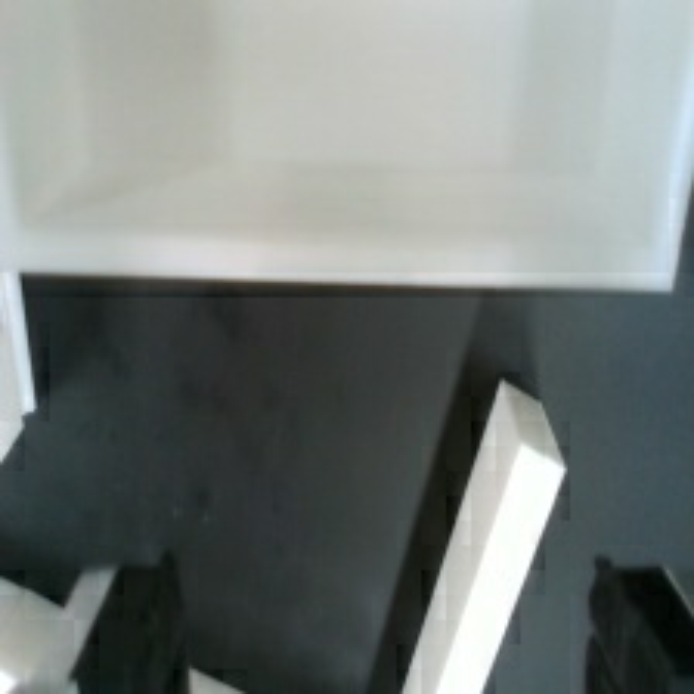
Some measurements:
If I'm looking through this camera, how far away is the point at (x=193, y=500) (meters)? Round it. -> 0.25
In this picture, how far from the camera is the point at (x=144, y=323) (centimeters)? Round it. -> 22
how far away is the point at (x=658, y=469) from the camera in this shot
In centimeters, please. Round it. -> 24
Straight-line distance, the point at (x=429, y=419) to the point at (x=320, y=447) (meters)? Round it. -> 0.05
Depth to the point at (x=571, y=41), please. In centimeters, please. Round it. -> 19
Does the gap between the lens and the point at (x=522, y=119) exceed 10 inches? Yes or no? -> no
